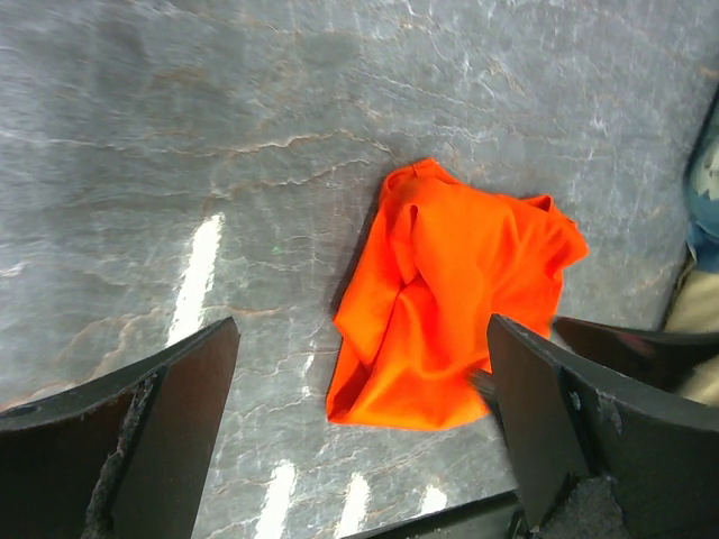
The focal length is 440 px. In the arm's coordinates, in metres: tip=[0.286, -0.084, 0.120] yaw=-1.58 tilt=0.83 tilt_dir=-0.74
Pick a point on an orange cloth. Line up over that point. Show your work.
Orange cloth: at (455, 255)
Going straight down, the gripper lands at: (237, 256)
Gap right in the image ≈ 0.124 m
Gap up in the image ≈ -0.011 m
Image right, in the arm's axes = (cos(yaw), sin(yaw)) = (cos(-1.58), sin(-1.58)) = (-0.009, -1.000)
Image up, in the arm's axes = (-sin(yaw), cos(yaw)) = (1.000, -0.009)
Move = gap right × image right + gap up × image up = 0.124 × (-0.009, -1.000) + (-0.011) × (1.000, -0.009) = (-0.012, -0.124) m
Target = tip + move = (0.286, -0.084) + (-0.012, -0.124) = (0.274, -0.208) m
Distance to move = √((-0.012)² + (-0.124)²) = 0.125 m
Lined up already (within 0.02 m)? 0.125 ≥ 0.02, so no
